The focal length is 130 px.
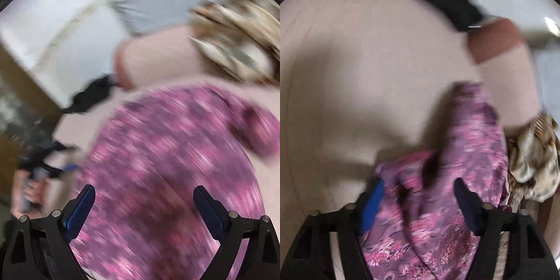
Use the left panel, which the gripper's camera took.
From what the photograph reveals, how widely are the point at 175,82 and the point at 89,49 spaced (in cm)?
74.3

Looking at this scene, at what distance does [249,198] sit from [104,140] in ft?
1.324

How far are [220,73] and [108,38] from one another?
0.732 metres

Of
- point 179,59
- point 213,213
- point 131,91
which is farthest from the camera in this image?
point 131,91

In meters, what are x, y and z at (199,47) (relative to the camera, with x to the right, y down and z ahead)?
(0.227, -0.371, 0.404)

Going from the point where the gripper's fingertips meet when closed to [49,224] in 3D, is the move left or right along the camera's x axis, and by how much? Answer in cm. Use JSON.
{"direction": "left", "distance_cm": 5.8}

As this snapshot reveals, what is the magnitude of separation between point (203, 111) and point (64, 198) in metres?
0.474

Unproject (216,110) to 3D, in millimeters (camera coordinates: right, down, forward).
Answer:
(181, -73, 281)

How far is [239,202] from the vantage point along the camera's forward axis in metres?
0.150

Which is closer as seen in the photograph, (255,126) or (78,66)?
(255,126)

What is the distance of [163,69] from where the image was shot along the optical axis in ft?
1.753

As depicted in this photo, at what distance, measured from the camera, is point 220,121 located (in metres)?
0.265

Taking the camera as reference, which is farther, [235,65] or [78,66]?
[78,66]

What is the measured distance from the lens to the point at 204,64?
44.6cm

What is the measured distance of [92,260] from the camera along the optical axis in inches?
7.59

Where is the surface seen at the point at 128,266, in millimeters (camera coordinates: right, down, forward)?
(-22, 225, 163)

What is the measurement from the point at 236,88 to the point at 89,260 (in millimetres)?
612

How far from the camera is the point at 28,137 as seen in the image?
3.083 ft

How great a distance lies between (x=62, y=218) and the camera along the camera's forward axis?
0.216 ft

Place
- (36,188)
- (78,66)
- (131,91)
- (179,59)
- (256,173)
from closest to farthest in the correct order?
(256,173) → (36,188) → (179,59) → (131,91) → (78,66)

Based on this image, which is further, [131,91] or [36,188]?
[131,91]

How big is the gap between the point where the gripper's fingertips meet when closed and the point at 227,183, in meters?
0.155

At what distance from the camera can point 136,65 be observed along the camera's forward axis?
0.574 meters

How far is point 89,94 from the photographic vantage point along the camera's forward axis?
2.214ft

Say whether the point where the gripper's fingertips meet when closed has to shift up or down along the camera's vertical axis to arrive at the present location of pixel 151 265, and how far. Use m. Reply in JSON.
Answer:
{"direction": "down", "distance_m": 0.161}

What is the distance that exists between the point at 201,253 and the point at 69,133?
720mm

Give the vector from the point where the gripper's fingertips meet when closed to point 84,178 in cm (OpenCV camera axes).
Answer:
(-16.7, 6.4, 23.7)
